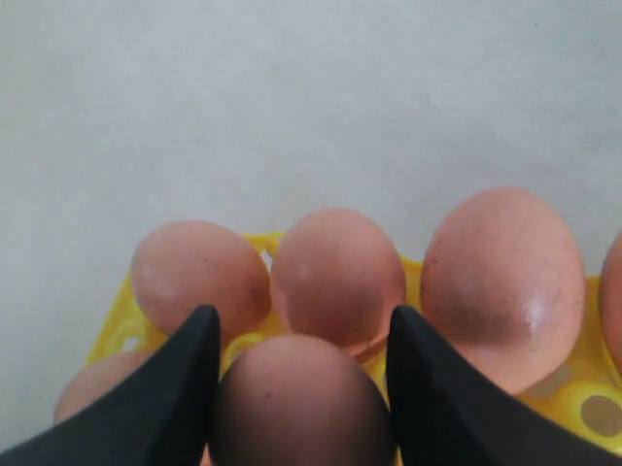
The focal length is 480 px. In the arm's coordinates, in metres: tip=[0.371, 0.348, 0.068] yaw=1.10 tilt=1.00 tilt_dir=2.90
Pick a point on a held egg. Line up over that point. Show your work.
Held egg: at (335, 272)
Spot straight below the gripper: (307, 340)
Gap right in the picture ~ 0.007 m
Gap up in the picture ~ 0.020 m
Picture right, in the arm's axes = (cos(yaw), sin(yaw)) = (cos(1.10), sin(1.10)) = (0.454, 0.891)
Picture up, in the arm's axes = (-sin(yaw), cos(yaw)) = (-0.891, 0.454)
Move = gap right * picture right + gap up * picture up = 0.007 * (0.454, 0.891) + 0.020 * (-0.891, 0.454) = (-0.015, 0.015) m
Goal = tip + move = (0.371, 0.348) + (-0.015, 0.015) = (0.356, 0.363) m
Distance to move = sqrt((-0.015)**2 + 0.015**2) = 0.021 m
Lined up before moving (within 0.02 m)? 0.021 >= 0.02, so no
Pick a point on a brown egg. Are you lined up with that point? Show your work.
Brown egg: at (296, 403)
Spot straight below the gripper: (307, 340)
Gap right in the picture ~ 0.005 m (measured parallel to the ground, though from here the point appears left of the landing spot)
Gap up in the picture ~ -0.020 m
Picture right, in the arm's axes = (cos(yaw), sin(yaw)) = (cos(1.10), sin(1.10)) = (0.454, 0.891)
Picture up, in the arm's axes = (-sin(yaw), cos(yaw)) = (-0.891, 0.454)
Move = gap right * picture right + gap up * picture up = 0.005 * (0.454, 0.891) + (-0.020) * (-0.891, 0.454) = (0.020, -0.005) m
Goal = tip + move = (0.371, 0.348) + (0.020, -0.005) = (0.391, 0.343) m
Distance to move = sqrt(0.020**2 + (-0.005)**2) = 0.021 m
Lined up (within 0.02 m)? 0.021 >= 0.02, so no
